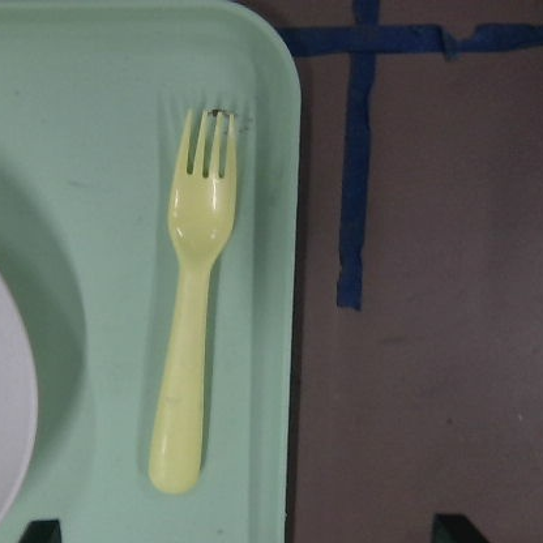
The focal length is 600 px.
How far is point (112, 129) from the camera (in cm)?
22.8
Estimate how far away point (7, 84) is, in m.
0.223
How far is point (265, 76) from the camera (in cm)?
22.4
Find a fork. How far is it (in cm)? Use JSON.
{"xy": [202, 195], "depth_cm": 23.1}
